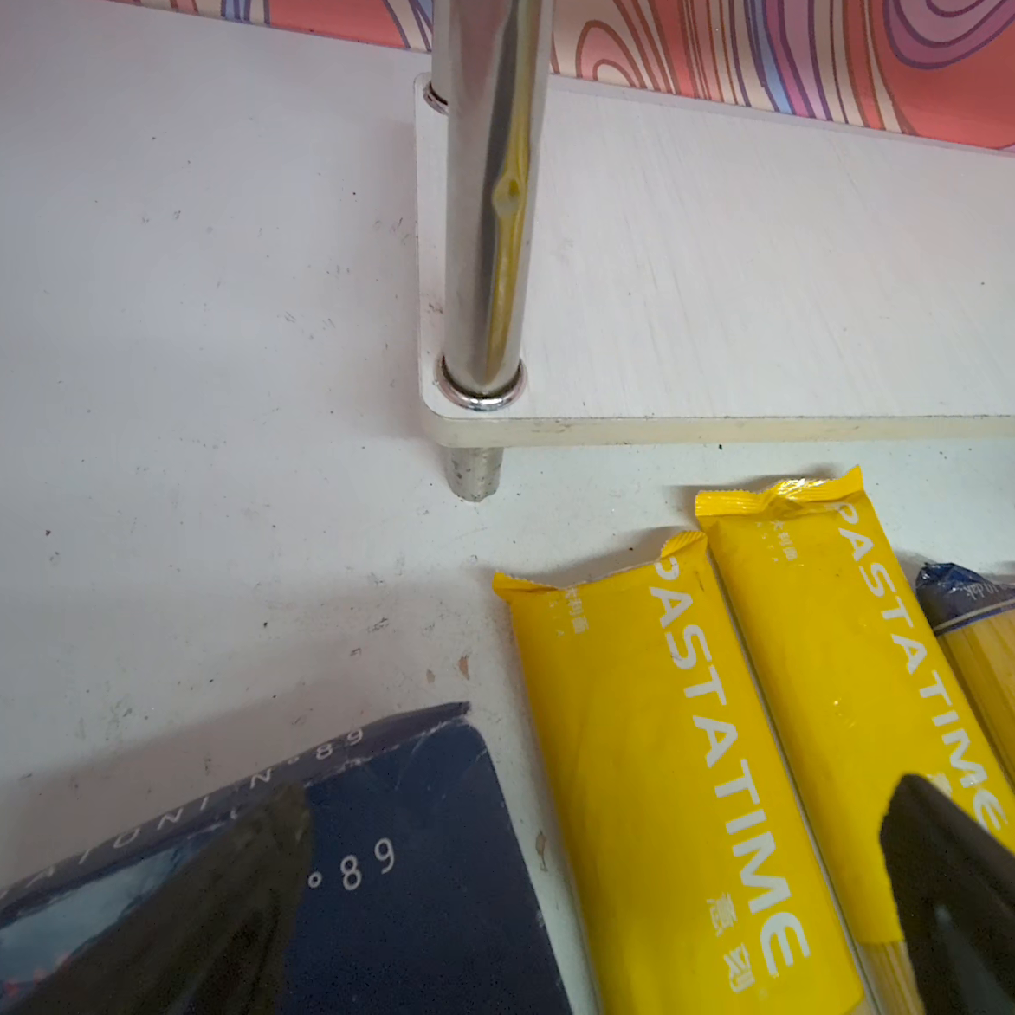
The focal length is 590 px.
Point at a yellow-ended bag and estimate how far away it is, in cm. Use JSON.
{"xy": [711, 919], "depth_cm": 17.3}
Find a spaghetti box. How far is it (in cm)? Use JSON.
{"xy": [416, 930], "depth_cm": 12.8}
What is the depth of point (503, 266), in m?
0.159
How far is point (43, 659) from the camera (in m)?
0.193
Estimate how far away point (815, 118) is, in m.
0.537
